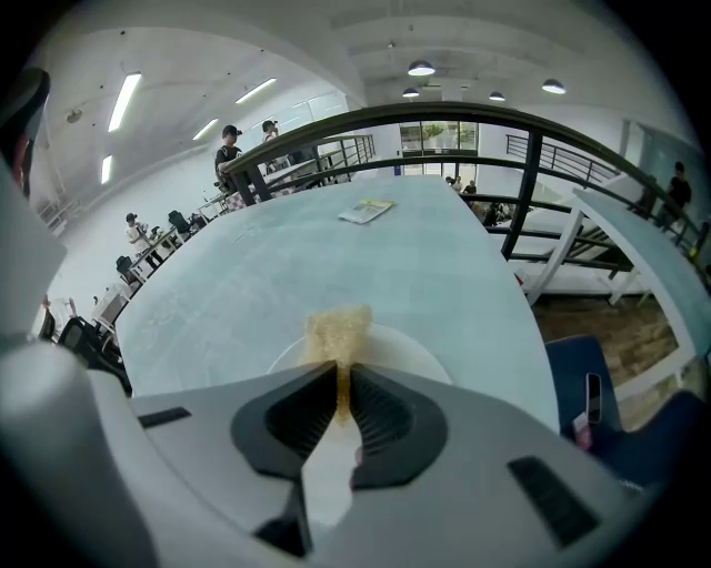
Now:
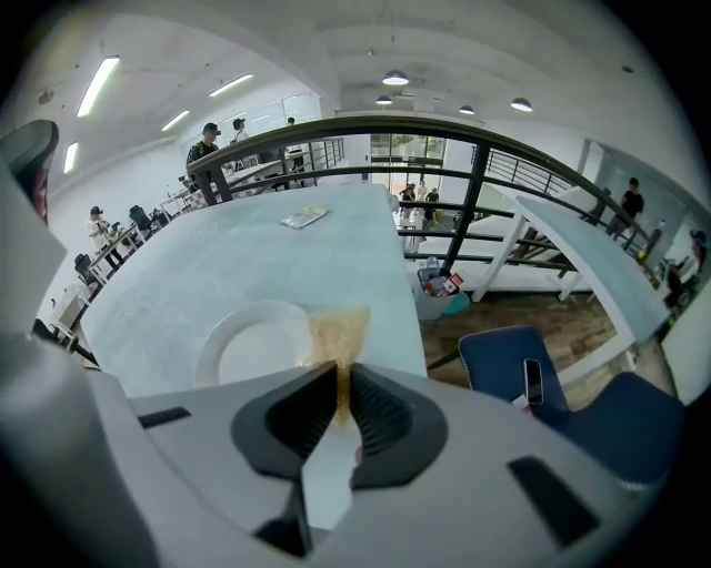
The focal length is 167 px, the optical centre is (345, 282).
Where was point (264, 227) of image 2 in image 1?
[319, 224]
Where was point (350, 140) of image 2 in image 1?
[380, 136]
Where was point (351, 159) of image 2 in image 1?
[383, 155]
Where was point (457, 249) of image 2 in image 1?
[511, 246]
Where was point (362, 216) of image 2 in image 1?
[436, 210]
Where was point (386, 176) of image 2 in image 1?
[419, 169]
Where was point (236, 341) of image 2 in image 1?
hidden
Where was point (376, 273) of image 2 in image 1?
[482, 282]
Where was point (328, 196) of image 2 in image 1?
[385, 188]
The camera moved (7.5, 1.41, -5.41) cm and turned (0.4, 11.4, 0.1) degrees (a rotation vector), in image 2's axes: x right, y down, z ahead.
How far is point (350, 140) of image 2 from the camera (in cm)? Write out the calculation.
In image 1: (380, 136)
Lens distortion: too large to triangulate
Estimated depth ≈ 514.9 cm
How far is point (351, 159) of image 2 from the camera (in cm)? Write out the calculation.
In image 1: (383, 155)
Lens distortion: too large to triangulate
Estimated depth ≈ 569.0 cm
